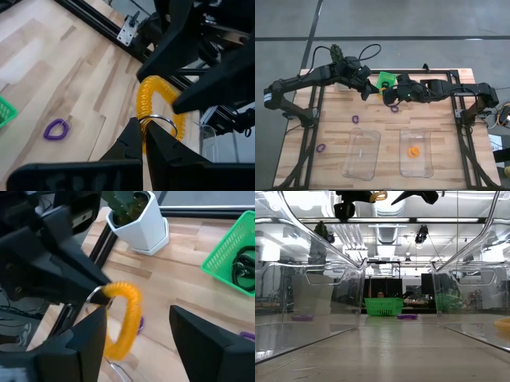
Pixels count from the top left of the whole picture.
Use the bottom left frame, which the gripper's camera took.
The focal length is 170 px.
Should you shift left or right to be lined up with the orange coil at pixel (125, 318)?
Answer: From what I can see, left.
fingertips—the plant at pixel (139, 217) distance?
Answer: 34.0 centimeters from the fingertips.
